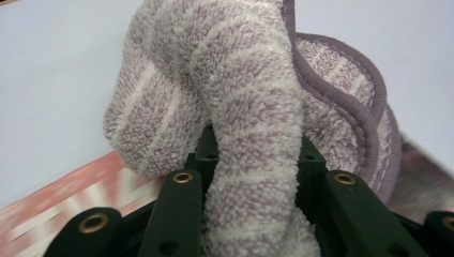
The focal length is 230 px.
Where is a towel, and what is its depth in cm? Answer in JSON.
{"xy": [221, 66], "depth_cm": 6.8}
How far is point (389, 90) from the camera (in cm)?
15.1
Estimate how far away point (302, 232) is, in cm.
6.8
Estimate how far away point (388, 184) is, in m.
0.094
